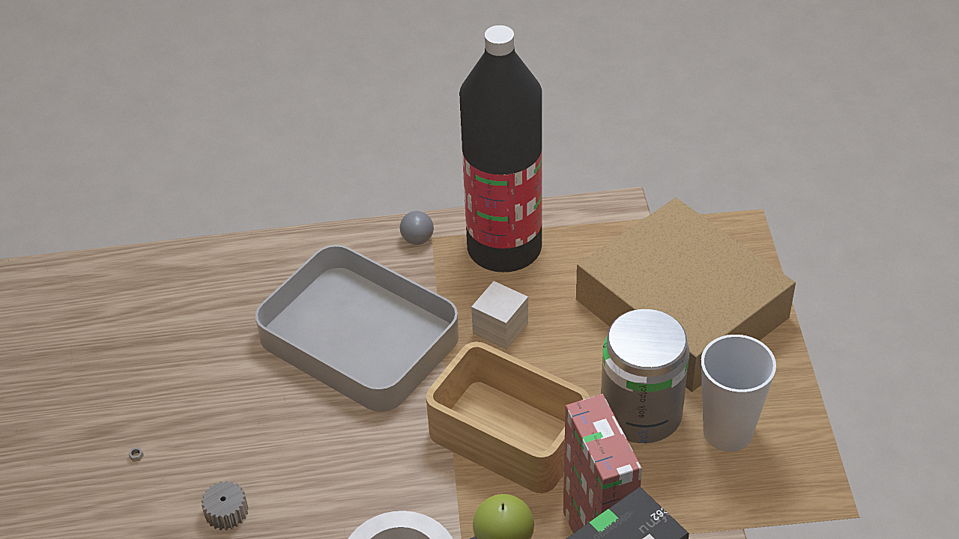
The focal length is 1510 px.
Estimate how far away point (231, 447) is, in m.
1.59
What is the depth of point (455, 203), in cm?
284.8
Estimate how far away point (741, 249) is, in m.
1.68
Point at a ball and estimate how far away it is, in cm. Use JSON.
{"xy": [416, 227], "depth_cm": 175.2}
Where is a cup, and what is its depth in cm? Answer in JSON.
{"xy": [732, 406], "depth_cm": 149.7}
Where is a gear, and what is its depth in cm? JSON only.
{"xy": [225, 505], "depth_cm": 151.0}
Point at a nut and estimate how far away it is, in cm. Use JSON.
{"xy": [134, 451], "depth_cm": 158.3}
